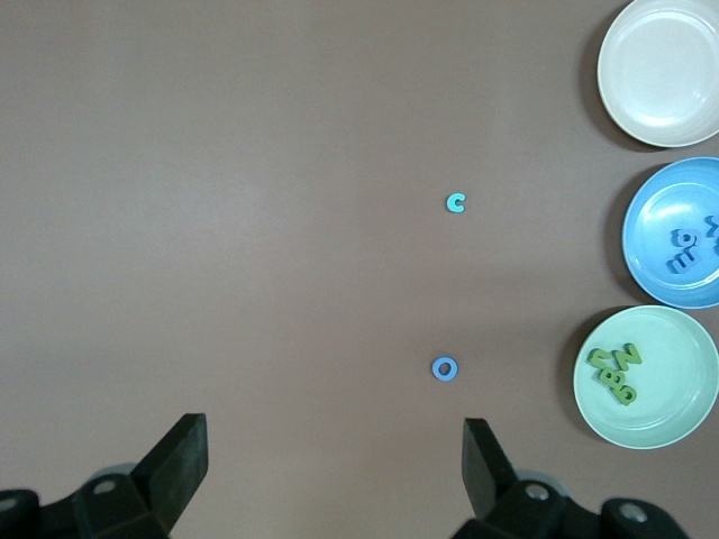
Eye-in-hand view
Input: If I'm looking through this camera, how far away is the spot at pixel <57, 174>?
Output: 57.1 cm.
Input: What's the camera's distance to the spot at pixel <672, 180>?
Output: 56.7 cm.
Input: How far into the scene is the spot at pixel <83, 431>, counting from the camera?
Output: 60.3 cm.
